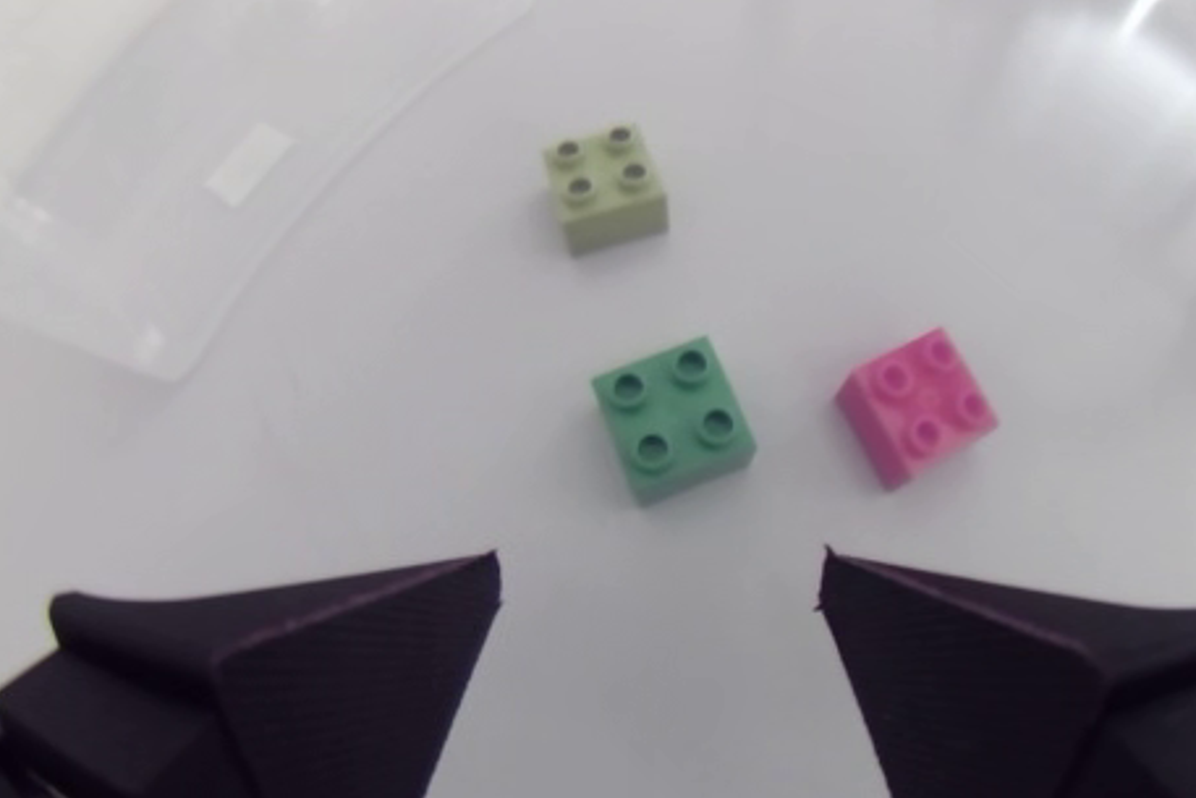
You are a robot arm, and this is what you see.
required jaw opening for the green brick at (676, 417) (mm): 31
gripper opening for the yellow-green brick at (605, 187) (mm): 28
more remote of the red brick at (917, 404) and the yellow-green brick at (605, 187): yellow-green brick
